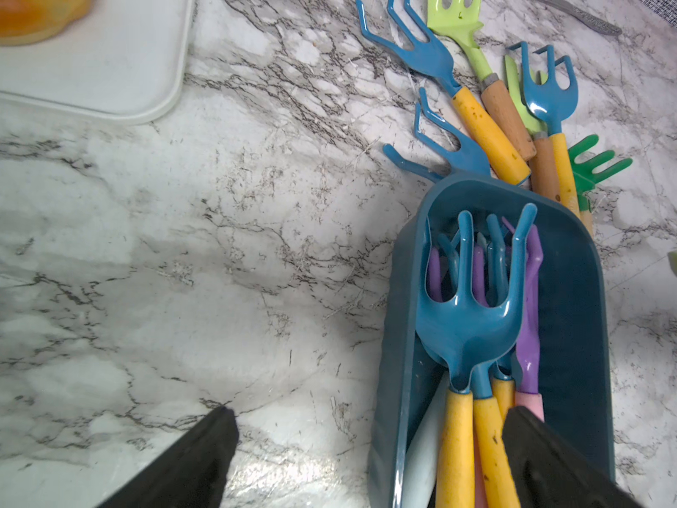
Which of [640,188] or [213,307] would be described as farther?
[640,188]

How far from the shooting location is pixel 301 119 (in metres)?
0.23

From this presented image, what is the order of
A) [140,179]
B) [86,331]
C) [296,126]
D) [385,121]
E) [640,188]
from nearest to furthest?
[86,331] < [140,179] < [296,126] < [385,121] < [640,188]

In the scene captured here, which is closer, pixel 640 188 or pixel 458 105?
pixel 458 105

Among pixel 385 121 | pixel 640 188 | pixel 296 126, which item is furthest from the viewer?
pixel 640 188

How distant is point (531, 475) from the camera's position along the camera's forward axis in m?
0.06

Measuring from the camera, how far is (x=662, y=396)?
0.915 feet

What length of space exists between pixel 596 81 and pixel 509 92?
0.580 ft

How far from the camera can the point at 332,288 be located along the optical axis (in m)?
0.21

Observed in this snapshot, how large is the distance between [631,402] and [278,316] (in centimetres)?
36.9

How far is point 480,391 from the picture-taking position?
6.92 inches

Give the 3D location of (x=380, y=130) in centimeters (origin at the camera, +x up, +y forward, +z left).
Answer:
(10.0, 24.6, -3.8)

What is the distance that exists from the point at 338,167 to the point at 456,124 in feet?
0.44

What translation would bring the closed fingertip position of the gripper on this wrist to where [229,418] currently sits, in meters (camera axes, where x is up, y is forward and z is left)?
(0.002, 0.002, 0.044)

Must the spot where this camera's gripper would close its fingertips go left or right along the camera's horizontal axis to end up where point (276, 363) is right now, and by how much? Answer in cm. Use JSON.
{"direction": "left", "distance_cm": 4.9}

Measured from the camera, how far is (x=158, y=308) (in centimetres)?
18.2

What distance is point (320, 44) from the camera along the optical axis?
24.6cm

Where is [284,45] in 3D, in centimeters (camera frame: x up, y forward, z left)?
(15.7, 23.7, 4.2)

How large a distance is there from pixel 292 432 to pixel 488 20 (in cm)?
42.4

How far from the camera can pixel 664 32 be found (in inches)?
16.37

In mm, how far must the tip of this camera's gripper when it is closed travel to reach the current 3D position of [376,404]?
121

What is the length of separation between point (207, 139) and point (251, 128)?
0.03 metres

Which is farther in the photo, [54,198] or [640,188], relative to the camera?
[640,188]

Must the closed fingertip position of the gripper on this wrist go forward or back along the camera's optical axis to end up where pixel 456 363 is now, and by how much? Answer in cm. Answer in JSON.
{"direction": "forward", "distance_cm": 8.4}

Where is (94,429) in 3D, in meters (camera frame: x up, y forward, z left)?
(-0.089, 0.165, 0.131)

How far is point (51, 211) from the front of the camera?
17.9cm

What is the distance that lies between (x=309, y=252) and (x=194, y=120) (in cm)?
11.6
